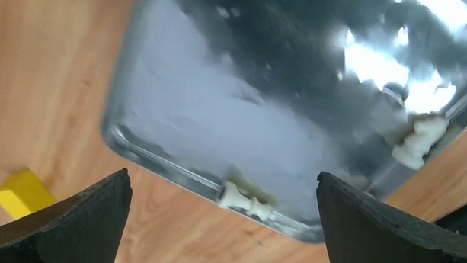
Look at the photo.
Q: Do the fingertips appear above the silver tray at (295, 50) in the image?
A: no
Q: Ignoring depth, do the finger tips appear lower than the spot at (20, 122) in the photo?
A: yes
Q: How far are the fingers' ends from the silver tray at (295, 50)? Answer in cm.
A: 8.1 centimetres
